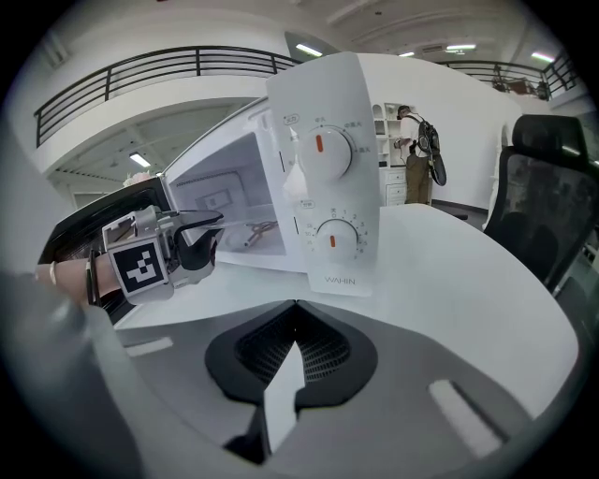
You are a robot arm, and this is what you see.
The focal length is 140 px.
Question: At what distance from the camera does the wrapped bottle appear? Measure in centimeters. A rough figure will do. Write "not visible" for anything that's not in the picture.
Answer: not visible

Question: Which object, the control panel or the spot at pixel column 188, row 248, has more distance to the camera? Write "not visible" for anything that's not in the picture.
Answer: The spot at pixel column 188, row 248

